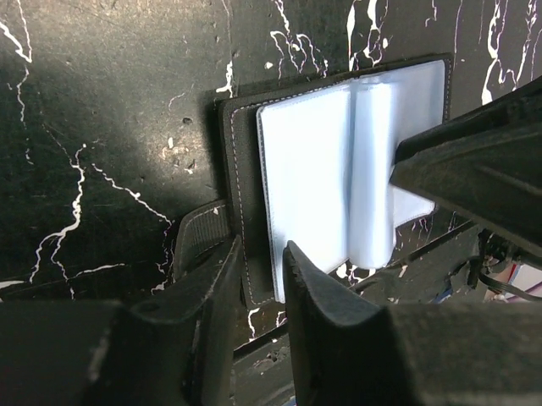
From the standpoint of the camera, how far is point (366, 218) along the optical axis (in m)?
0.17

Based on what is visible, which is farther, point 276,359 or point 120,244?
point 276,359

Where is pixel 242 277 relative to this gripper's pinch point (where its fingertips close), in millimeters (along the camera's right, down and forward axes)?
(-8, 14, 0)

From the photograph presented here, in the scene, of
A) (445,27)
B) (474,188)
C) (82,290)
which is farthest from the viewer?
(445,27)

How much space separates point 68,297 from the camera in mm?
117

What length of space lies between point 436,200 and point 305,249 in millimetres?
68

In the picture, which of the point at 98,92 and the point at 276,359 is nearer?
the point at 98,92

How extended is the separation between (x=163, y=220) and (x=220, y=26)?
2.91 inches

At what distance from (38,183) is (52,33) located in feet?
0.14

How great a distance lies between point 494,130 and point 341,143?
0.06 meters

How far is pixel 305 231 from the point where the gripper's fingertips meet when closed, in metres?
0.02

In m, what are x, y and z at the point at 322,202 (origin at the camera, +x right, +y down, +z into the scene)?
(0.028, -0.001, 0.162)

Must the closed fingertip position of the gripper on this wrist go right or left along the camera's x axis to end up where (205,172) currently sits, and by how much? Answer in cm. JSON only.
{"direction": "left", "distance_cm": 2.2}

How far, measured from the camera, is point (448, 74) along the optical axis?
0.20 metres

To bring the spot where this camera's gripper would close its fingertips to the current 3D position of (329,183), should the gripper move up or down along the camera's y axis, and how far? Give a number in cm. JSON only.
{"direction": "up", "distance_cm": 3.0}

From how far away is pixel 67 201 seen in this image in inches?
4.21

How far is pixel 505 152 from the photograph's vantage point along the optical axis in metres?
0.14

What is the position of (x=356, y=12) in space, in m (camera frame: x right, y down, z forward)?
(0.042, -0.088, 0.149)

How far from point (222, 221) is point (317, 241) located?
53 mm

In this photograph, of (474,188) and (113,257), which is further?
(474,188)

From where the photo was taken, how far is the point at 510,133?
0.13m

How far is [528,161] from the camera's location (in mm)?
135

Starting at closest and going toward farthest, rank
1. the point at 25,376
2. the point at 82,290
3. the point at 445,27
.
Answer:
the point at 25,376 < the point at 82,290 < the point at 445,27

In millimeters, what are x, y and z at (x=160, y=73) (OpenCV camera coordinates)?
(-35, -44, 111)

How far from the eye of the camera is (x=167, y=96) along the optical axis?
0.375ft

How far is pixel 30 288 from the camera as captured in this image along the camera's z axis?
0.11 meters
